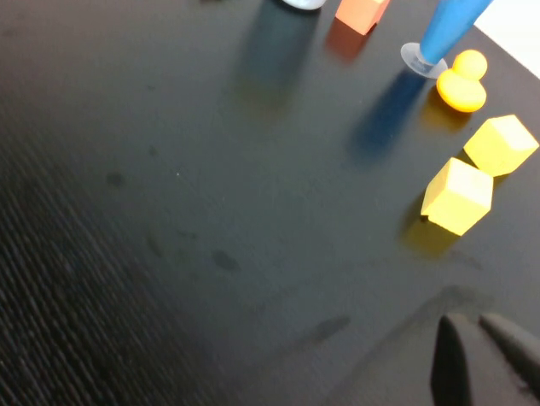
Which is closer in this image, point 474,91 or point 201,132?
point 201,132

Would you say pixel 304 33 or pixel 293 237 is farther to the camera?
pixel 304 33

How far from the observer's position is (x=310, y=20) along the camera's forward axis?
1.645 ft

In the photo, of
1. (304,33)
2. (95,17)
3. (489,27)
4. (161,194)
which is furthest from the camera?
(489,27)

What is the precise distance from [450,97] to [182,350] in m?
0.354

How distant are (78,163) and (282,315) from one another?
0.157m

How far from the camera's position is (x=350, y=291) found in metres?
0.332

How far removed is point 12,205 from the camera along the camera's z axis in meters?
0.292

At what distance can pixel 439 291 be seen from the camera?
357 millimetres

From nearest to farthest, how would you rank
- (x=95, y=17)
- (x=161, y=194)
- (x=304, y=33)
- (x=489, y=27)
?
(x=161, y=194) < (x=95, y=17) < (x=304, y=33) < (x=489, y=27)

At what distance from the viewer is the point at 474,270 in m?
0.378

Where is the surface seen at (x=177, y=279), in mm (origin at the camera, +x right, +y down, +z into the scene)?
(-53, 44, 298)

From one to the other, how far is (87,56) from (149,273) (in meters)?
0.180

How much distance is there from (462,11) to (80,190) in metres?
0.361

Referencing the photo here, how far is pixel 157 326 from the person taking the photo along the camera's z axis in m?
0.278

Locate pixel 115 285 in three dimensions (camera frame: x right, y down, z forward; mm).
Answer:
(-85, 46, 284)

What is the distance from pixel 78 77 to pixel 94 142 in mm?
59

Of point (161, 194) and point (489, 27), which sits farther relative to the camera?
point (489, 27)

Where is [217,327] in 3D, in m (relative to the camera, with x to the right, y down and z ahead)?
(-0.030, 0.070, 0.289)

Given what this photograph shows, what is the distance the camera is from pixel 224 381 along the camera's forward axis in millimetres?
273

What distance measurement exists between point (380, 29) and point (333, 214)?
26.0 cm

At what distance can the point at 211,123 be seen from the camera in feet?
1.243

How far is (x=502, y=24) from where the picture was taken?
611 mm
